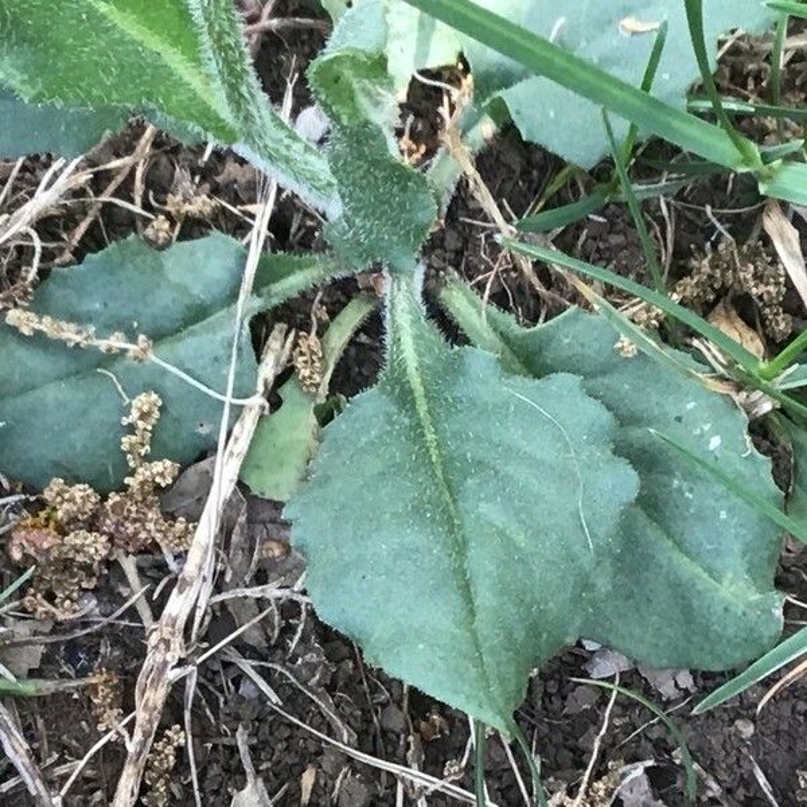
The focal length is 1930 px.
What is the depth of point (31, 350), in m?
0.305
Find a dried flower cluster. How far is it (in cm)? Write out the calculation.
Pixel: (97, 522)
Edge pixels: (24, 603), (159, 398)
Size in pixels = √((159 − 24)² + (603 − 398)²) = 245 px
Real size ≈ 3.9 cm
Depth = focal length × real size ÷ size in pixels = 1930 × 3.9 ÷ 245 = 30.7 cm
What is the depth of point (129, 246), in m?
0.309
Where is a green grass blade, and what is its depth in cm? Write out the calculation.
Pixel: (642, 295)
Edge pixels: (505, 238), (757, 359)
Size in pixels = √((757 − 505)² + (359 − 238)²) = 280 px
Real size ≈ 4.1 cm
Depth = focal length × real size ÷ size in pixels = 1930 × 4.1 ÷ 280 = 28.3 cm
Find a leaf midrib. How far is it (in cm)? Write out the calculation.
Pixel: (440, 476)
Edge pixels: (394, 293), (491, 692)
Size in pixels = √((491 − 394)² + (692 − 293)²) = 411 px
Real size ≈ 6.2 cm
Depth = focal length × real size ÷ size in pixels = 1930 × 6.2 ÷ 411 = 29.1 cm
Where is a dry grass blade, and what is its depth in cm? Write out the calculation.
Pixel: (199, 545)
Edge pixels: (124, 803), (275, 190)
Size in pixels = √((275 − 124)² + (803 − 190)²) = 631 px
Real size ≈ 9.9 cm
Depth = focal length × real size ÷ size in pixels = 1930 × 9.9 ÷ 631 = 30.3 cm
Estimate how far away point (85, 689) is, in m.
0.305
